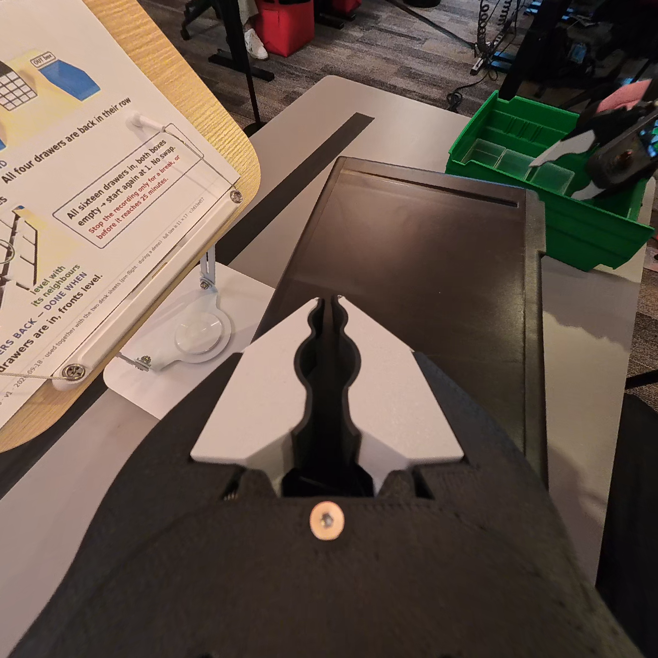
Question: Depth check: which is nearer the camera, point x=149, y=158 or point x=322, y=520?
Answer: point x=322, y=520

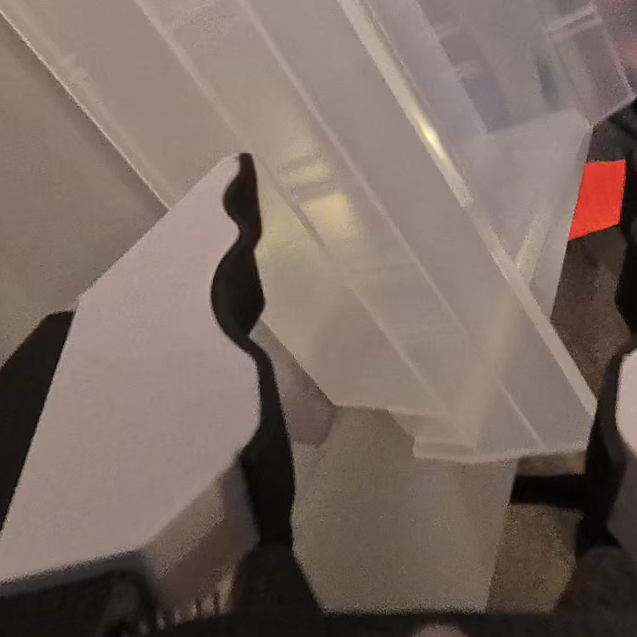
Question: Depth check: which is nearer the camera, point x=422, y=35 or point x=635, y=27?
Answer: point x=635, y=27

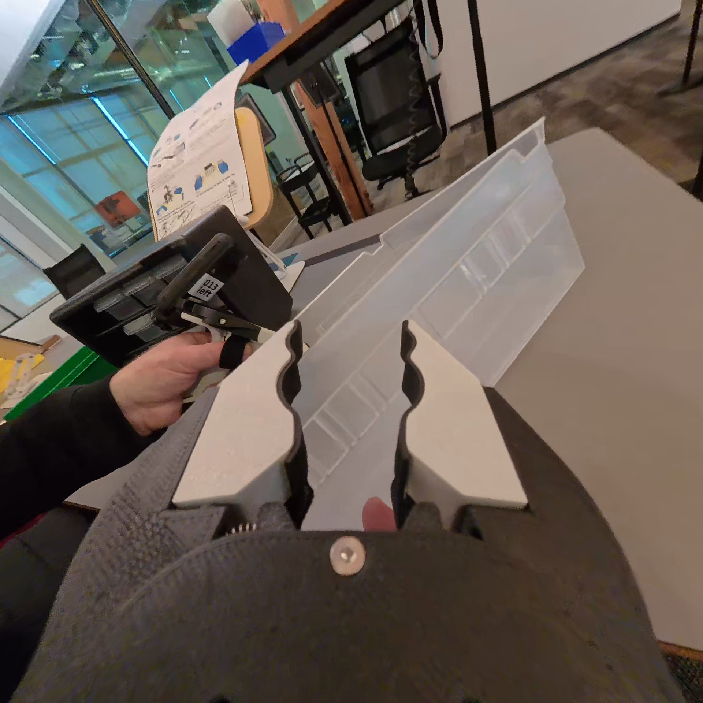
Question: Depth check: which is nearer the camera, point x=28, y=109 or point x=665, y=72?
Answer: point x=665, y=72

